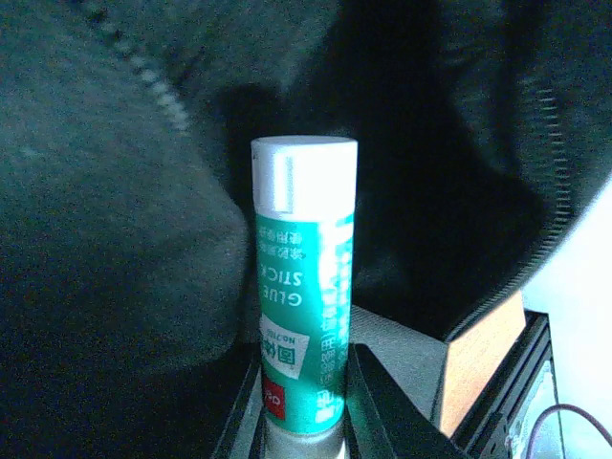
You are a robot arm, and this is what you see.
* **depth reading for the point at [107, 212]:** 81 mm.
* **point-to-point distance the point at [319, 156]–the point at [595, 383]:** 694 mm.
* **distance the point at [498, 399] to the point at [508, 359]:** 70 mm.
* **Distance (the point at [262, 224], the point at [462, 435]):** 412 mm.
